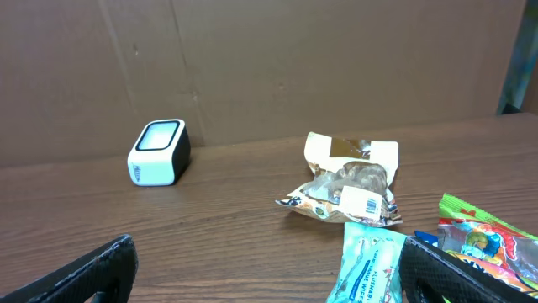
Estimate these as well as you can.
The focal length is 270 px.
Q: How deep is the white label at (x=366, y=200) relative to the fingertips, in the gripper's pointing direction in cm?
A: 21.7 cm.
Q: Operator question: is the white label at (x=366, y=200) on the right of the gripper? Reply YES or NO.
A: YES.
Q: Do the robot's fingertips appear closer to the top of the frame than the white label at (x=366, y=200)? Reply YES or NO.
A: NO.
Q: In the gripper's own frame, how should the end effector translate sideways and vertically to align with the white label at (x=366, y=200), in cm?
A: Right: 12.6 cm, down: 13.1 cm.
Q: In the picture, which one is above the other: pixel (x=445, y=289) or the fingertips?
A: The fingertips.
